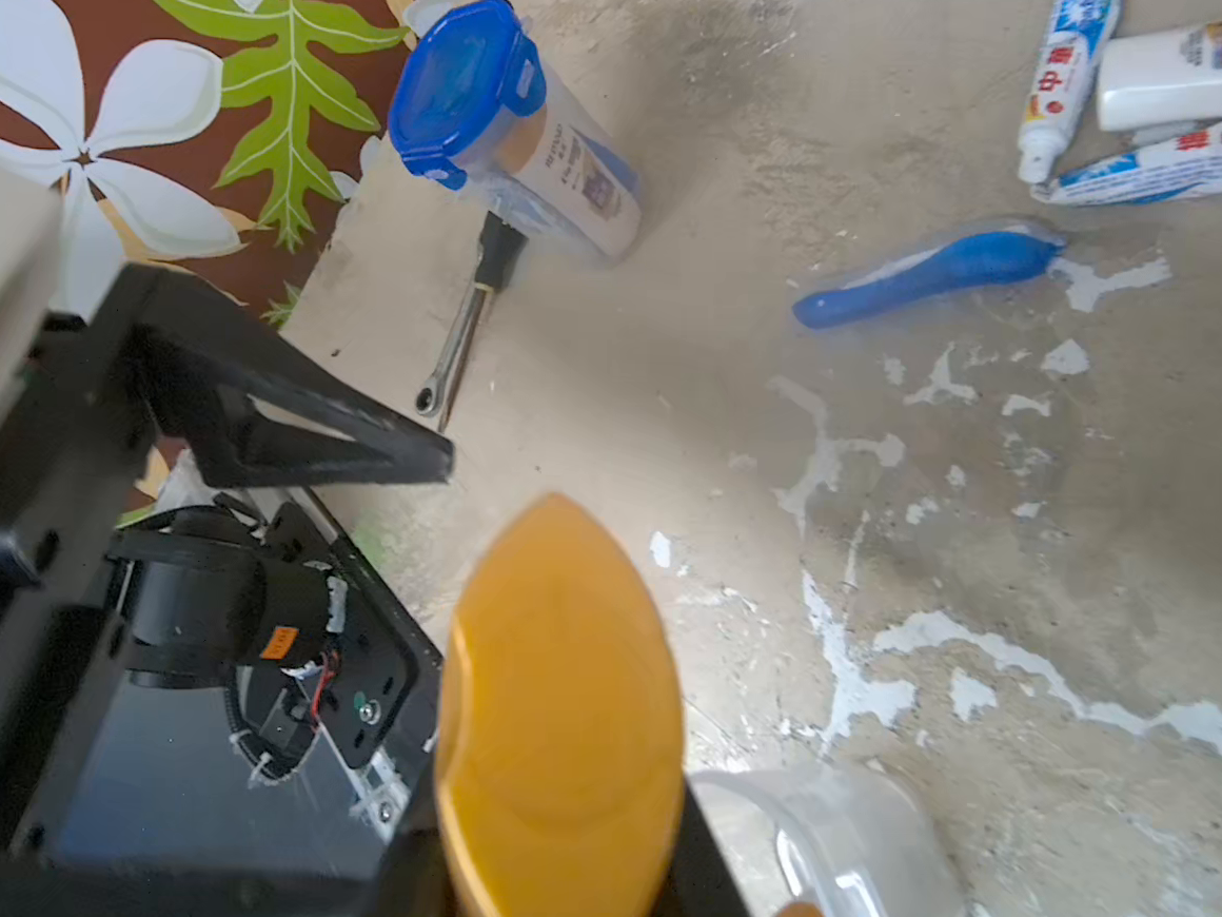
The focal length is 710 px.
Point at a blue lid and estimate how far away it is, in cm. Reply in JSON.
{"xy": [472, 67], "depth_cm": 34.5}
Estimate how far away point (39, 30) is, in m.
0.53
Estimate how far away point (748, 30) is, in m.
0.44
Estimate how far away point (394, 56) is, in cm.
71.5
